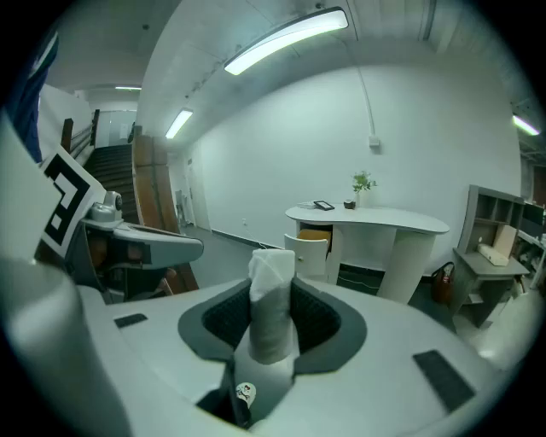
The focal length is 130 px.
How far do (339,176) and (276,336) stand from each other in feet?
4.35

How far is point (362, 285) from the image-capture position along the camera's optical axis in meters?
1.05

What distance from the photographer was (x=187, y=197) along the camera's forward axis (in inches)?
134.62

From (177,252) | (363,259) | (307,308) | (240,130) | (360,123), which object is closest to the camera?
(307,308)

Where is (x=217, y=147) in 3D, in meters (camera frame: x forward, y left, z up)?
(2.086, 0.993, 1.277)

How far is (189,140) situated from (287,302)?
12.978 feet

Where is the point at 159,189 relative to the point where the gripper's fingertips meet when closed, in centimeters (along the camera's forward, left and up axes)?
(38.8, 53.0, 18.8)

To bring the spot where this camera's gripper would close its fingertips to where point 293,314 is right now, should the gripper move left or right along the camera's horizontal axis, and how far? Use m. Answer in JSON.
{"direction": "right", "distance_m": 0.024}

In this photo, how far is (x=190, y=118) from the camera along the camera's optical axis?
212.5 centimetres

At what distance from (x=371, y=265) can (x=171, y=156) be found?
531.7cm

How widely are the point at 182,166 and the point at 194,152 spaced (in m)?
1.06

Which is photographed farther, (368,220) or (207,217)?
(207,217)

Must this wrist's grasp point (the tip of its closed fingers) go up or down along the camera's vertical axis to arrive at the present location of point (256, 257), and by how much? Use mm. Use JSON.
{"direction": "up", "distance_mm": 22}

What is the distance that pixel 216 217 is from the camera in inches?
103.93

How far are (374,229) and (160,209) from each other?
62.79 inches

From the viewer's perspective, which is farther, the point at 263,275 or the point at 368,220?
the point at 368,220

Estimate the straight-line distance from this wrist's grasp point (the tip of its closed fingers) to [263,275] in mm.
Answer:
21

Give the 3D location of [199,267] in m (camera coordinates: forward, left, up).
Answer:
(1.605, 1.028, -0.709)

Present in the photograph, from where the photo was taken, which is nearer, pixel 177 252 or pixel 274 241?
pixel 177 252

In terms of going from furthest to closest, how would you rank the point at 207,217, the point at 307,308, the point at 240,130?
1. the point at 207,217
2. the point at 240,130
3. the point at 307,308

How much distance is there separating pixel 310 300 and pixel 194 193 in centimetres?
373.2

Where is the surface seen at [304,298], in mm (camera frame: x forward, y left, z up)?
(75, -21, -53)

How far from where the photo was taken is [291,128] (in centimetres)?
127.1

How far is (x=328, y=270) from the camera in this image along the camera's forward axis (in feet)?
3.08

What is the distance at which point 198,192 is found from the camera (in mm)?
2912

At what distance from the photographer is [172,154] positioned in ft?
10.58

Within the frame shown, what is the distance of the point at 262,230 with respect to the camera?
6.274ft
